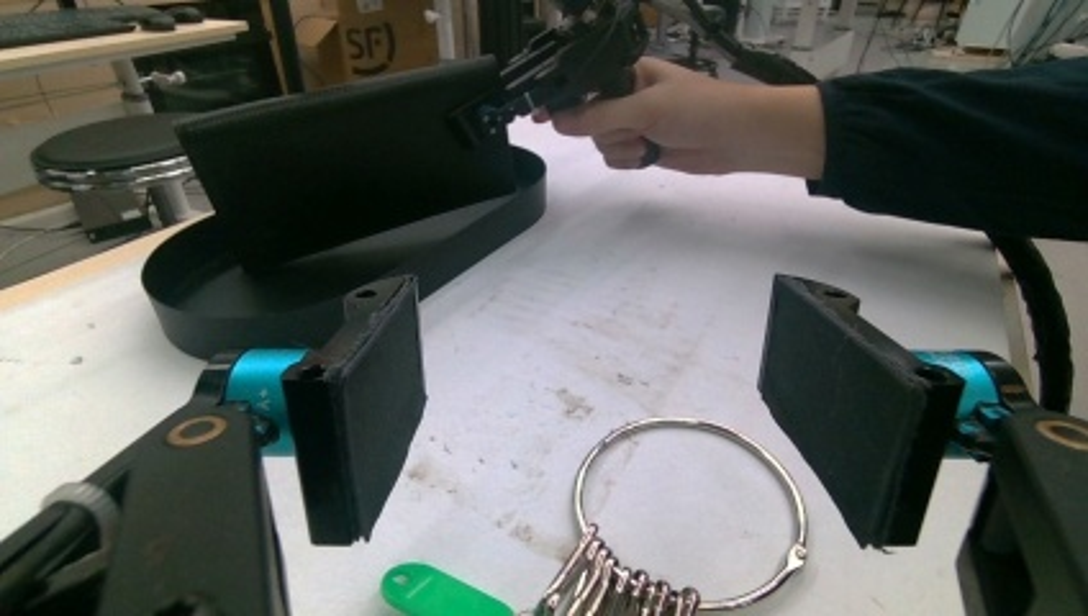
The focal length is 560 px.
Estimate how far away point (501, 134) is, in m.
0.376
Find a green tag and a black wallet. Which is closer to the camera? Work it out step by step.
Green tag: at (422, 591), depth ≈ 18.0 cm
Black wallet: at (327, 165), depth ≈ 33.5 cm
Comparison: 18.0 < 33.5
Closer to the camera: green tag
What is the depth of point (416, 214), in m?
0.378
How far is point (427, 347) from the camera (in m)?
0.296
